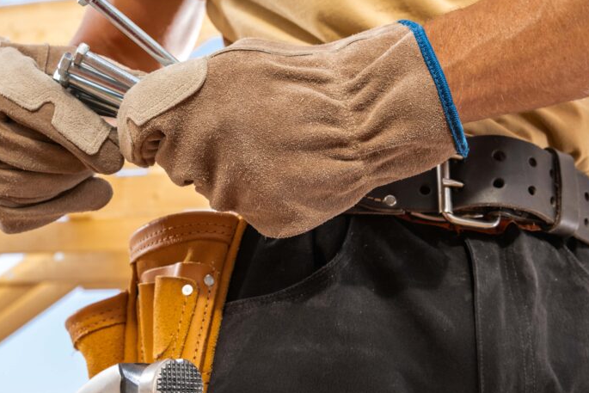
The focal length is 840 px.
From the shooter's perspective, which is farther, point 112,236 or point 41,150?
point 112,236

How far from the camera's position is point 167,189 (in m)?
4.61

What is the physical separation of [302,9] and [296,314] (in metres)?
0.32

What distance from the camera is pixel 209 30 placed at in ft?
11.1

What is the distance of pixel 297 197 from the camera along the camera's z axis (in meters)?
0.67

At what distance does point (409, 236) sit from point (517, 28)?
0.23 meters

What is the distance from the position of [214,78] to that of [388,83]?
137 mm

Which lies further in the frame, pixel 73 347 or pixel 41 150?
pixel 73 347

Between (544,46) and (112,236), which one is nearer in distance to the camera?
(544,46)

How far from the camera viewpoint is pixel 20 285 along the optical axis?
6.32 metres

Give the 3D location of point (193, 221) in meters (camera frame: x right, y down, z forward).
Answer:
(-0.10, 0.03, 0.86)

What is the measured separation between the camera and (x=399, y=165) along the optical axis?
0.69 meters

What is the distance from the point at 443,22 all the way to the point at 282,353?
0.33 m

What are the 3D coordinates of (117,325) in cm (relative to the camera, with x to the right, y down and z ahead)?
(-19, 14, 89)

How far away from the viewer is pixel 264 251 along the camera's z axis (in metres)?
0.84

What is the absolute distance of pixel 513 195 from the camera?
80cm

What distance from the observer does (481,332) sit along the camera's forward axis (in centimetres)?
77

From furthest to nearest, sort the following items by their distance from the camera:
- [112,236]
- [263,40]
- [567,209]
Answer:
[112,236]
[567,209]
[263,40]

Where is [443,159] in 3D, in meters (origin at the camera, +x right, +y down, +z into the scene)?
(0.12, -0.03, 0.69)

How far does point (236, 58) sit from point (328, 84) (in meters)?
0.08

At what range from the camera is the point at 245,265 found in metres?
0.85

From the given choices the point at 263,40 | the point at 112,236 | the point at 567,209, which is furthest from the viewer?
the point at 112,236

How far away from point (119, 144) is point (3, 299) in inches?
237
